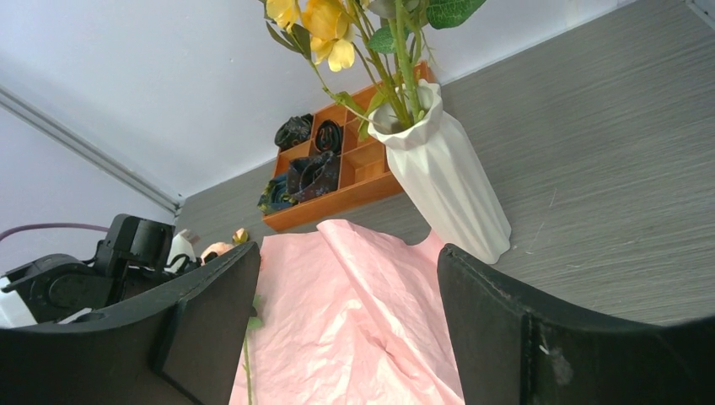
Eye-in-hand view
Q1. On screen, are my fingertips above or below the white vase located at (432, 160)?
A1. below

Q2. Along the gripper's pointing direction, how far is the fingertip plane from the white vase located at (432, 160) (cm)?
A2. about 15.3 centimeters

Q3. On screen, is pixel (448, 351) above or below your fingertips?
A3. below

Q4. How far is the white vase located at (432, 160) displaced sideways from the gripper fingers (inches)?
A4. 2.9 inches right

